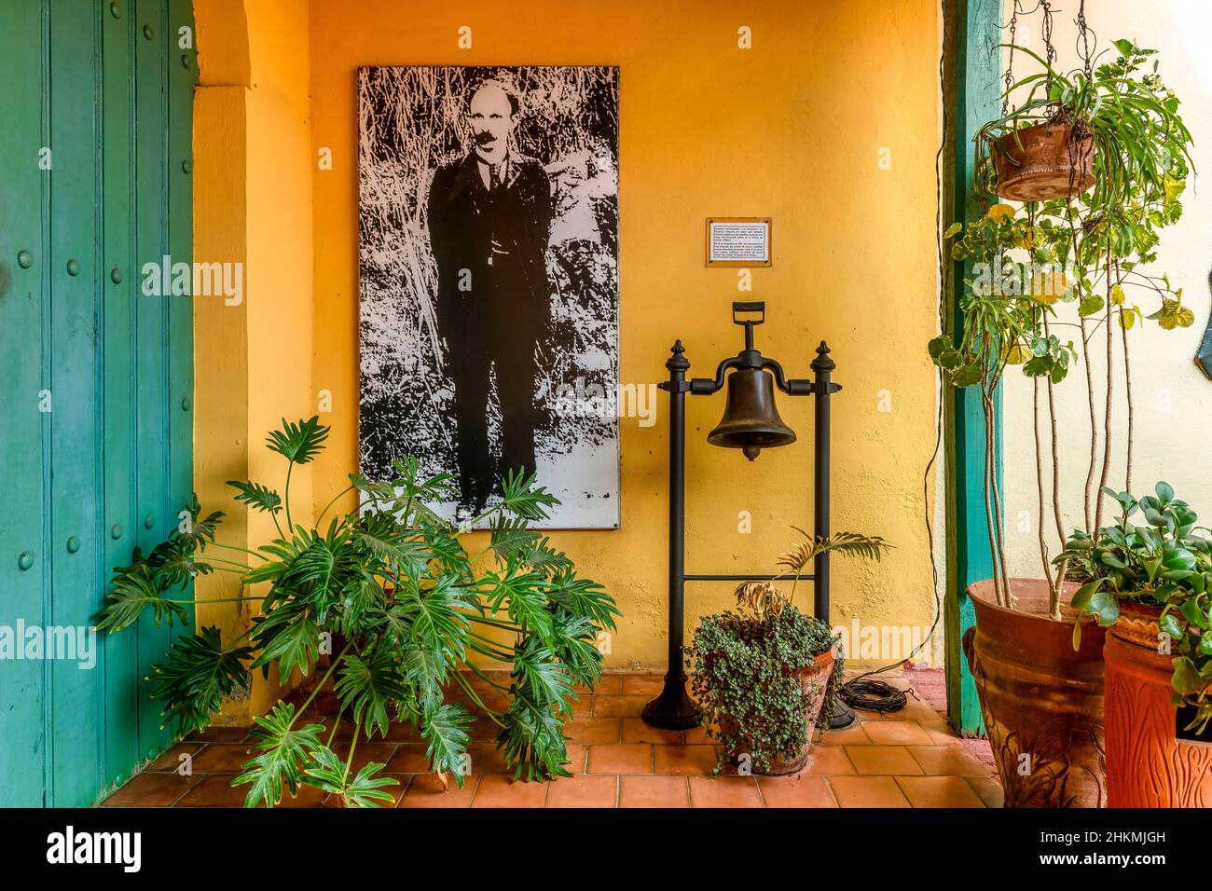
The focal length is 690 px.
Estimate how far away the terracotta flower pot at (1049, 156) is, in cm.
194.0
